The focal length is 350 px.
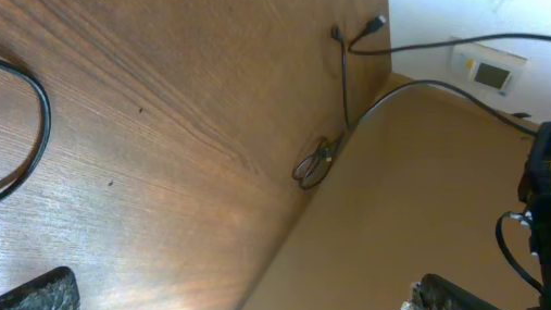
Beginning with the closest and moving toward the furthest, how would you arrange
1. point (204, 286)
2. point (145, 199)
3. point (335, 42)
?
1. point (145, 199)
2. point (335, 42)
3. point (204, 286)

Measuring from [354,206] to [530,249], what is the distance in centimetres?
53.4

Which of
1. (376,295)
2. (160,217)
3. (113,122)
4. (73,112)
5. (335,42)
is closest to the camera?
(73,112)

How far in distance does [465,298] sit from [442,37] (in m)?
0.754

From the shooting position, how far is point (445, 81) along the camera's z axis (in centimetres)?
86.3

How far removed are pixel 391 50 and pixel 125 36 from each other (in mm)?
713

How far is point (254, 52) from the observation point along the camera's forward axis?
1.435 ft

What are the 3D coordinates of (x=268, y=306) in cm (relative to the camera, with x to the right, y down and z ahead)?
(-1.8, 38.8, 89.5)

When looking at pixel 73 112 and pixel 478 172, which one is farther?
pixel 478 172

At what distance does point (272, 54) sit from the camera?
0.470 m

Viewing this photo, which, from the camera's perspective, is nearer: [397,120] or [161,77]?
[161,77]

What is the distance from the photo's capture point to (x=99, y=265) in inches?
15.21

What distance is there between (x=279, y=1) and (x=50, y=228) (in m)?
0.351

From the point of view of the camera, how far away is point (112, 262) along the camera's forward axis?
1.321ft

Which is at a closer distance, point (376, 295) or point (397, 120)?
point (376, 295)

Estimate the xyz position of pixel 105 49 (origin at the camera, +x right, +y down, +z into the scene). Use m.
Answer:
(-0.135, -0.084, 0.275)

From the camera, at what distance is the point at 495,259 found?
778 millimetres

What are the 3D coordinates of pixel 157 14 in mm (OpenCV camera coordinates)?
(-102, -120, 299)

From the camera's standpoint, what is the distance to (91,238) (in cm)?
35.7

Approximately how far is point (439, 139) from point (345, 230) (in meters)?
0.323

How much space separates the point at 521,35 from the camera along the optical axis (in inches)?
23.96

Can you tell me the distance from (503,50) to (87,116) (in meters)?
0.699

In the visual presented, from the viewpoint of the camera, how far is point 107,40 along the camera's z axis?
10.72 inches
